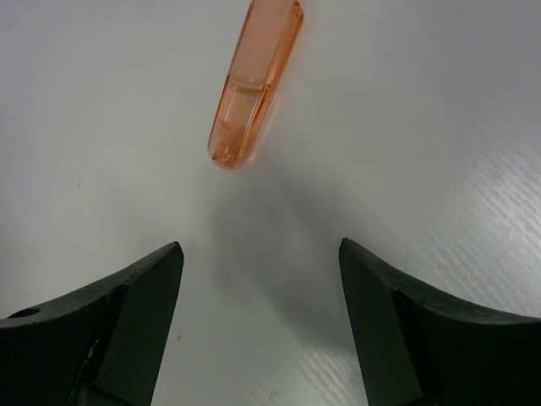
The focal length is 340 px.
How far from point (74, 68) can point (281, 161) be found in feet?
0.549

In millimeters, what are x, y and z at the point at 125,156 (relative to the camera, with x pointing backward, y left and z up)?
(-205, 90, 30)

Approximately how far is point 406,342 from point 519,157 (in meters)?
0.098

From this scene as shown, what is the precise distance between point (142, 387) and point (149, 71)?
172mm

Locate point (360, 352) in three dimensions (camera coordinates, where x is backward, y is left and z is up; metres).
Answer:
(-0.117, -0.031, -0.052)

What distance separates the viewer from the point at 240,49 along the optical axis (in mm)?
168

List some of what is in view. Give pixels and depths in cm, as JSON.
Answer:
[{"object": "translucent orange pen cap", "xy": [254, 80], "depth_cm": 16.4}]

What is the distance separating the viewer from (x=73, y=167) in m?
0.222

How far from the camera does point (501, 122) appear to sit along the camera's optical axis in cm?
13.1

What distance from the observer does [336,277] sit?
15.4 cm

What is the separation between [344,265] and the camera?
14.1cm

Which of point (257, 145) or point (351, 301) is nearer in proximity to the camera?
point (351, 301)

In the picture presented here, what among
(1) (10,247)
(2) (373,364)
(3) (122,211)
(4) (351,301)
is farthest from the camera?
(1) (10,247)

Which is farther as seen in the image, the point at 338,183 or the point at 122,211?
the point at 122,211

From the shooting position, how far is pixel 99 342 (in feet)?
0.257

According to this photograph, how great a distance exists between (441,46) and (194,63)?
0.125 metres

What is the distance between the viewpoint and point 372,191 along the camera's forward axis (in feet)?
0.489

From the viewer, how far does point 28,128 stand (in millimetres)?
241
